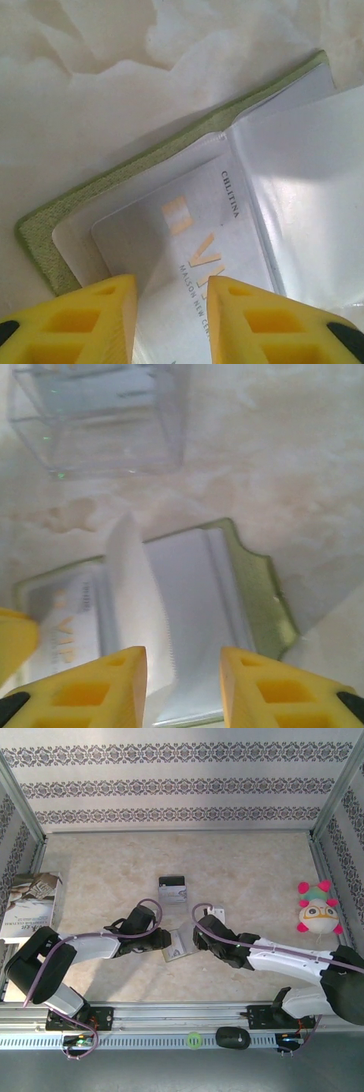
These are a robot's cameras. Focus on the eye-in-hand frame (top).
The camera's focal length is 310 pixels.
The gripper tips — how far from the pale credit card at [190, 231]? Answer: 21 millimeters.
